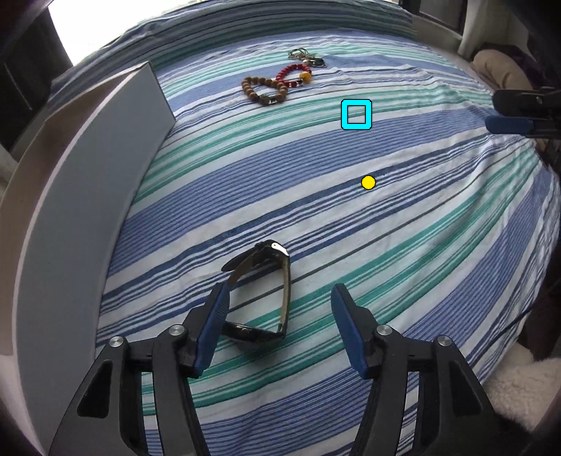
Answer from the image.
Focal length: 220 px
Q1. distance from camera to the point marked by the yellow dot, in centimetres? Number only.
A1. 19.0

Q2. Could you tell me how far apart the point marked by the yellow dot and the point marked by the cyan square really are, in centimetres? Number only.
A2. 11.2

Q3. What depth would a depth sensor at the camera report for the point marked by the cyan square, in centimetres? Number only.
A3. 23.2

